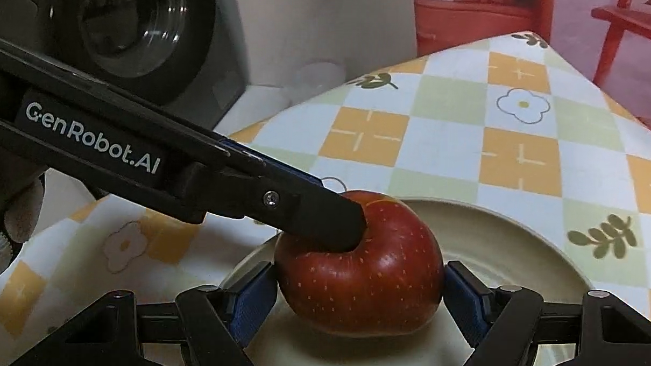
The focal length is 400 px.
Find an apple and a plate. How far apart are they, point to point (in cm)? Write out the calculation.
Apple: pixel (368, 283), depth ≈ 11.9 cm
Plate: pixel (513, 245), depth ≈ 18.5 cm
Offset across the image ≈ 7.3 cm
Depth offset = 18.5 - 11.9 = 6.6 cm
Total distance = √(offset across the image² + depth offset²) = √(7.3² + 6.6²) = 9.8 cm
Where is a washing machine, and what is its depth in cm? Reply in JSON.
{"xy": [131, 14], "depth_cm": 91.1}
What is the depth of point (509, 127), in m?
0.277
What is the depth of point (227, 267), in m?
0.222
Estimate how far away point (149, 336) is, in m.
0.080
